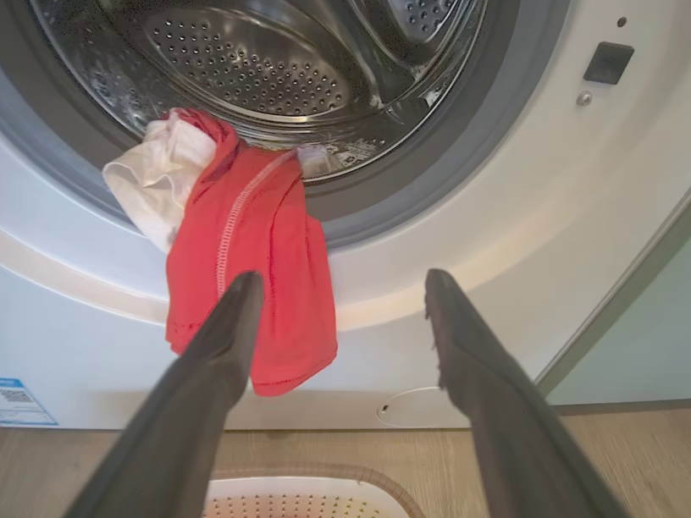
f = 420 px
Q1. Farther one, the spot at pixel [686, 391] or the grey door seal at [525, 68]?
A1. The spot at pixel [686, 391]

Q2. Is the spot at pixel [94, 378] or the spot at pixel [669, 433] the nearer one?
A2. The spot at pixel [94, 378]

Q3. Which is nearest the camera out of the spot at pixel [28, 416] and the spot at pixel [107, 204]?
A3. The spot at pixel [107, 204]

Q4. Is it the case that the spot at pixel [509, 416] lies farther from the camera than the spot at pixel [486, 230]? (yes/no)
A4. No

Q5. Estimate the real-world distance between the spot at pixel [486, 230] and the grey door seal at [525, 68].
A5. 0.12 metres

